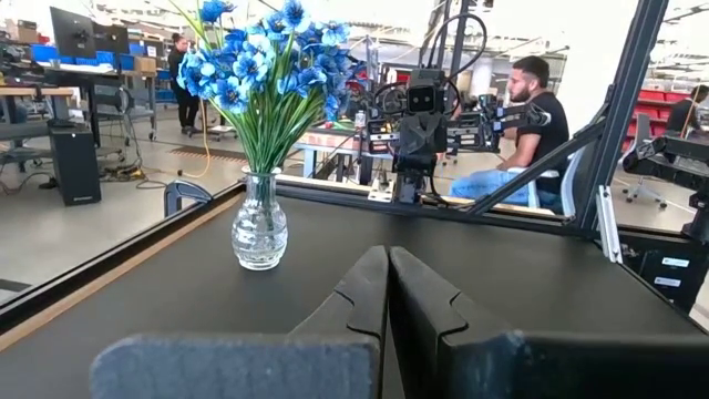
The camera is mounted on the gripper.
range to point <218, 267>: 48 cm
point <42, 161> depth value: 366 cm
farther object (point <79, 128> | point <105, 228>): point <79, 128>
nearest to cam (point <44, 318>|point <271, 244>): point <44, 318>
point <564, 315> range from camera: 44 cm
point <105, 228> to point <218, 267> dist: 277 cm
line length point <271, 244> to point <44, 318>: 24 cm
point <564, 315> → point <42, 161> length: 478 cm
